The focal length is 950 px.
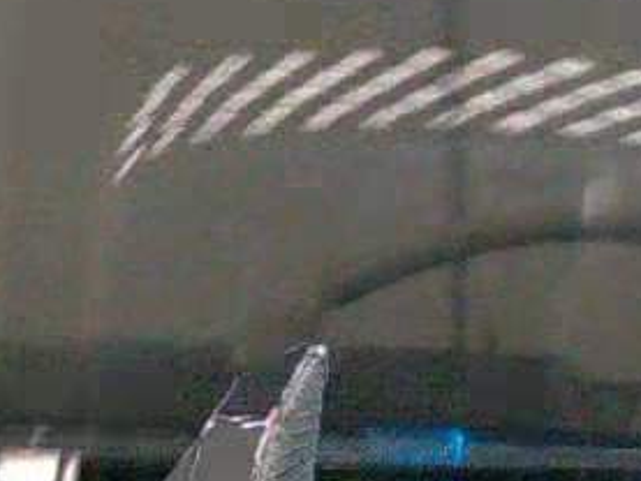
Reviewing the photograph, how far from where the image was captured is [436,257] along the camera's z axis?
0.34m

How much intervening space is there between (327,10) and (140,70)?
6.4cm

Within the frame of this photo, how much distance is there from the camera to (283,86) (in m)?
0.32

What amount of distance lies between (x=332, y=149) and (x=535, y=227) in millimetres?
80

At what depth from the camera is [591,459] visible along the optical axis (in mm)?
359

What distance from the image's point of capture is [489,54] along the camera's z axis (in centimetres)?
32.0

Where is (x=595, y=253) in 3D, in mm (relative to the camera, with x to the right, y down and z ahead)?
(102, 5, 342)

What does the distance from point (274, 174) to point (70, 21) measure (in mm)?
80

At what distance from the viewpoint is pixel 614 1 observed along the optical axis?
319 mm

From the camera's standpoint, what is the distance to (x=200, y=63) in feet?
1.02

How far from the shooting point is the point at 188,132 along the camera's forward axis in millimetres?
317

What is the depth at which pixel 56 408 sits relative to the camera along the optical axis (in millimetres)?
338

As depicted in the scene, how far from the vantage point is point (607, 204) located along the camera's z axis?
0.34m

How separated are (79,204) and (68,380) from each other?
0.06 m

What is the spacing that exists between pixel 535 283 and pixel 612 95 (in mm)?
73

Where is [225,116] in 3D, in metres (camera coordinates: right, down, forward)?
(-0.031, -0.041, 0.317)

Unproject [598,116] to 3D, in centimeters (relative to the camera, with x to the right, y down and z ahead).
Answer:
(9.9, -4.4, 32.8)
